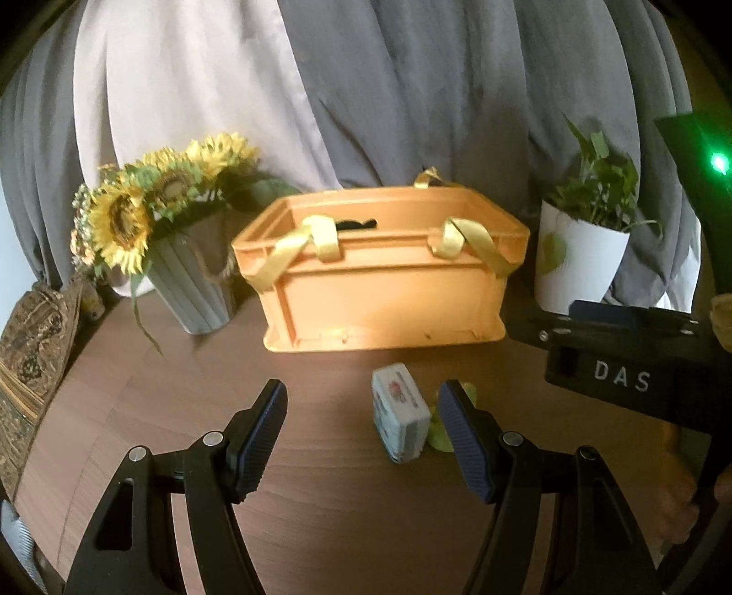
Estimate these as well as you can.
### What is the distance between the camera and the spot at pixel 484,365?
The camera sees the spot at pixel 484,365 at a depth of 284 millimeters.

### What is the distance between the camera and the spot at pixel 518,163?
The camera sees the spot at pixel 518,163 at a depth of 318 millimeters.

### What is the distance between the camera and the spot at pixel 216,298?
The camera sees the spot at pixel 216,298 at a depth of 346 millimeters.

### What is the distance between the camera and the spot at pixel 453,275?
The camera sees the spot at pixel 453,275 at a depth of 261 millimeters.

